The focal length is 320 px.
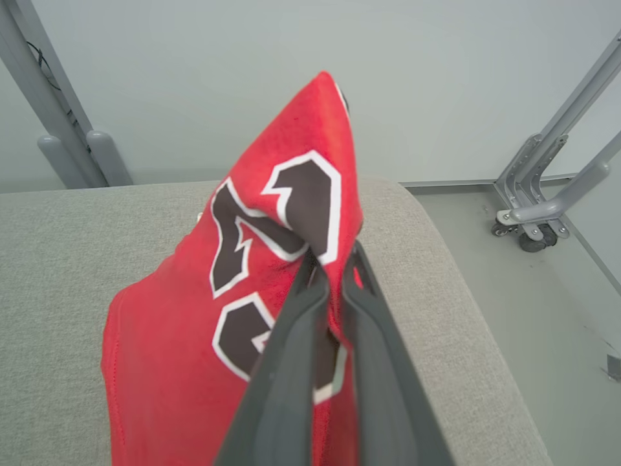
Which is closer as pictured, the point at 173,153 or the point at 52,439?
the point at 52,439

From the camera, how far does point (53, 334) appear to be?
24.7 centimetres

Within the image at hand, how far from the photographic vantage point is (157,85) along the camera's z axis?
53.0 centimetres

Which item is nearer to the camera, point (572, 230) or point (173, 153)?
point (173, 153)

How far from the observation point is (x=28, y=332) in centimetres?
24.7

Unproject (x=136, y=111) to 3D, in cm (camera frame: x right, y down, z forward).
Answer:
(-29.7, -20.9, 56.3)

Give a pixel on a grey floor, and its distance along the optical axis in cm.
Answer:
(572, 336), 60.1 cm

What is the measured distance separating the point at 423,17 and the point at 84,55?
1.728 ft

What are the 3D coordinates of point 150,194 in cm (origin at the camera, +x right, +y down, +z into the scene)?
(-17.3, -4.2, 35.9)

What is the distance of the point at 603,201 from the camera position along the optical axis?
661 mm

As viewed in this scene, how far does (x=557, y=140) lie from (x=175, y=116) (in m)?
0.860

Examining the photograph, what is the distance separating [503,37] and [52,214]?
72.4cm

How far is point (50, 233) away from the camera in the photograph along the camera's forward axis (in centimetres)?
31.1

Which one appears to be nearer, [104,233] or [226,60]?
[104,233]

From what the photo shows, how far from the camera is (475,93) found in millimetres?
619

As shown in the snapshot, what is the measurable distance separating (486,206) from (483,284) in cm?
24.2

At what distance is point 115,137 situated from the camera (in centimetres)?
59.8

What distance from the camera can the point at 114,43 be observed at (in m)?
0.473

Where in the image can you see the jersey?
[185, 349]
